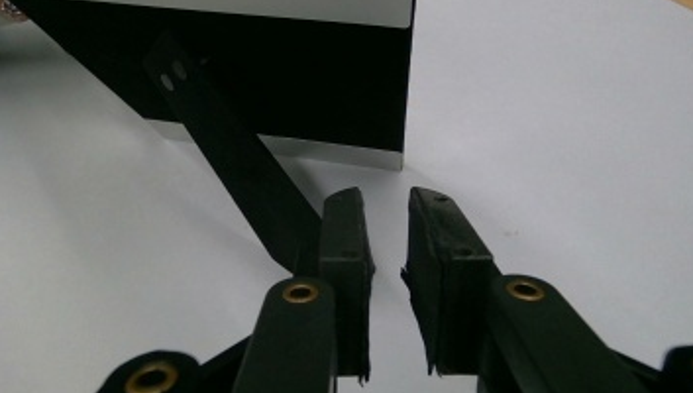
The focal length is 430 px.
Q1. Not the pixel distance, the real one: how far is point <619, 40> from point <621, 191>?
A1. That's roughly 5.4 inches.

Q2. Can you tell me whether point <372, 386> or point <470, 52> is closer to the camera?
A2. I'd say point <372, 386>.

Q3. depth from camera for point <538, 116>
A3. I'd estimate 11.0 inches.

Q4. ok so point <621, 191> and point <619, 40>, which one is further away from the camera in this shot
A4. It's point <619, 40>.

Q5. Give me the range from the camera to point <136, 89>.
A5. Roughly 9.0 inches.

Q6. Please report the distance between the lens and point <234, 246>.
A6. Approximately 9.5 inches.

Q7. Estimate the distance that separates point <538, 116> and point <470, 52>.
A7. It comes to 2.8 inches.

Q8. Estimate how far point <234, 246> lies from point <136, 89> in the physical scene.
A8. About 3.9 inches.

